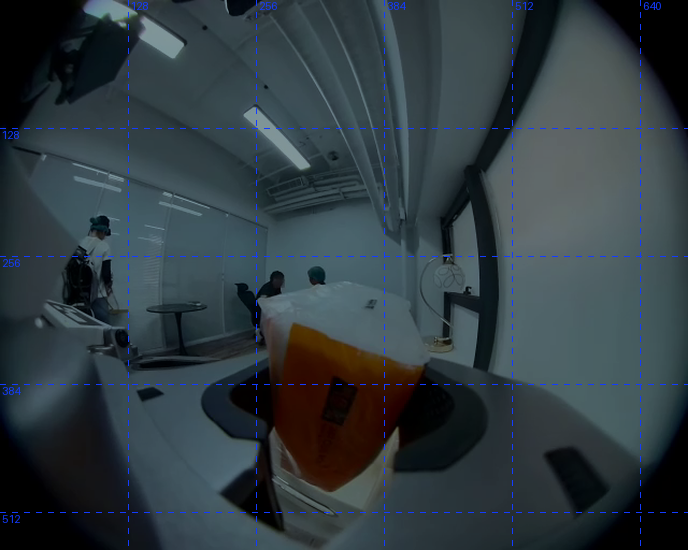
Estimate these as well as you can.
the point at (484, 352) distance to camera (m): 0.72
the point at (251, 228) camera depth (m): 3.22
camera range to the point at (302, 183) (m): 2.81
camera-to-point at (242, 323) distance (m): 2.92
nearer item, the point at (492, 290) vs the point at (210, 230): point at (492, 290)
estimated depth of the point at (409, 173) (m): 1.27
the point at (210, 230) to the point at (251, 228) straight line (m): 0.93
